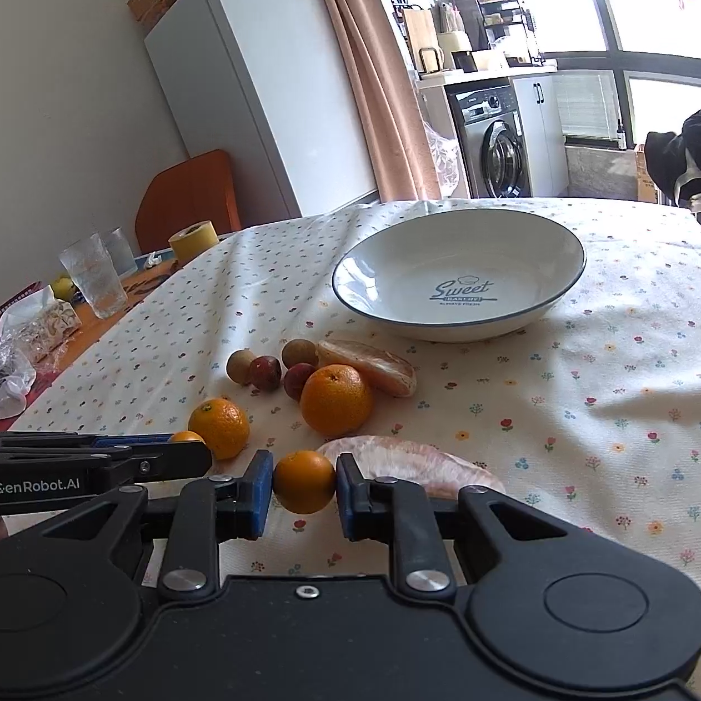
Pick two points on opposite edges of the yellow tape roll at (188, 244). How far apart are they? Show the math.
Physical size ≈ 7.7 cm
Edge pixels: (174, 252), (215, 231)
Apparent size = √((215 − 174)² + (252 − 231)²) = 46 px
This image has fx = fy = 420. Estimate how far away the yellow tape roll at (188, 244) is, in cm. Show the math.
Depth = focal length × physical size / apparent size = 420 × 7.7 / 46 = 70.3 cm
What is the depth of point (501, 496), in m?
0.082
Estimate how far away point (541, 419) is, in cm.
20.0
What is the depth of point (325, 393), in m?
0.236
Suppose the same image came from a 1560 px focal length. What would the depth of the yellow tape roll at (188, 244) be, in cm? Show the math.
Depth = focal length × physical size / apparent size = 1560 × 7.7 / 46 = 261.1 cm
